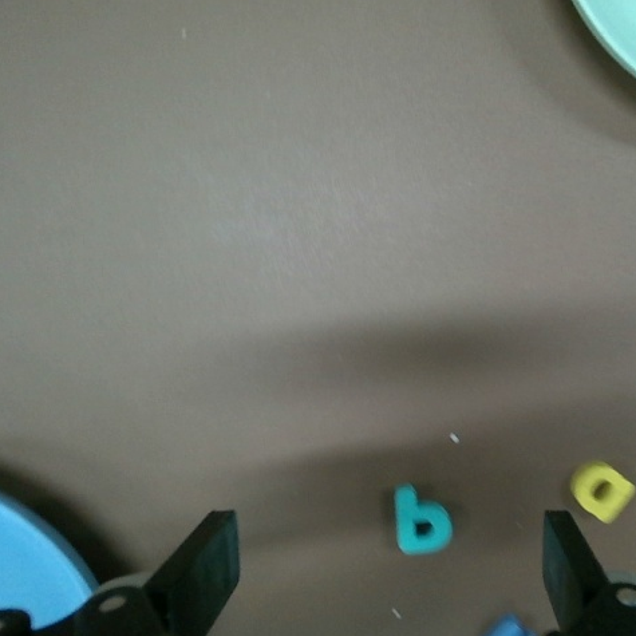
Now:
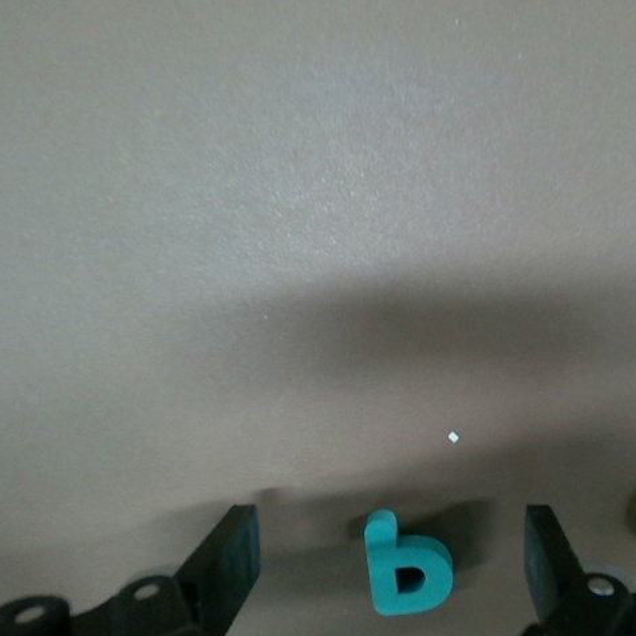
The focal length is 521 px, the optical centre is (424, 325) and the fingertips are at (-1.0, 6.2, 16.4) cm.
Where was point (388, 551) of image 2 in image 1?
[410, 510]
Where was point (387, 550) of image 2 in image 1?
[409, 509]
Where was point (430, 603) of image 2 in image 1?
[436, 546]
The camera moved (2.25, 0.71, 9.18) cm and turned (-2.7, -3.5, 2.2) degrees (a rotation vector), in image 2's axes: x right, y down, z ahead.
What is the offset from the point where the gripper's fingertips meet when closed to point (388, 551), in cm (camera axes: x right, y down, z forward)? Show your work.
Same point in image 1: (410, 510)
Lens distortion: small
Without the rotation = (410, 510) rotated by (2.7, 3.5, -2.2) degrees = (448, 483)
Parallax in y = 483 - 551 = -68 px
Pixels from centre = 483 - 325 = 158 px
Depth = (focal length * move down - pixels from centre * move ahead) / parallax = (521 * 0.71 - 158 * 9.18) / (-68) = (369.91 - 1450.44) / (-68) = -1080.53 / (-68) = 15.9 cm
Right of the camera = (x - centre x) * depth / focal length = (388 - 424) * 15.9 / 521 = -1.1 cm
Down from the camera = (y - centre y) * depth / focal length = (551 - 325) * 15.9 / 521 = 6.9 cm
From the fingertips = (right, down, depth) - fingertips = (-1.1, 6.9, 15.9) - (-1.0, 6.2, 16.4) = (-0.1, 0.7, -0.5) cm
Would closing now pinch that exact spot? yes
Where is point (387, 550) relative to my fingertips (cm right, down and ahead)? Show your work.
Same point in image 1: (409, 509)
Lens distortion: small
Without the rotation = (409, 509) rotated by (2.7, 3.5, -2.2) degrees = (447, 482)
Parallax in y = 482 - 550 = -68 px
Pixels from centre = 482 - 325 = 157 px
Depth = (focal length * move down - pixels from centre * move ahead) / parallax = (521 * 0.71 - 157 * 9.18) / (-68) = (369.91 - 1441.26) / (-68) = -1071.35 / (-68) = 15.8 cm
Right of the camera = (x - centre x) * depth / focal length = (387 - 424) * 15.8 / 521 = -1.1 cm
Down from the camera = (y - centre y) * depth / focal length = (550 - 325) * 15.8 / 521 = 6.8 cm
From the fingertips = (right, down, depth) - fingertips = (-1.1, 6.8, 15.8) - (-1.0, 6.2, 16.4) = (-0.1, 0.6, -0.6) cm
Would closing now pinch that exact spot? yes
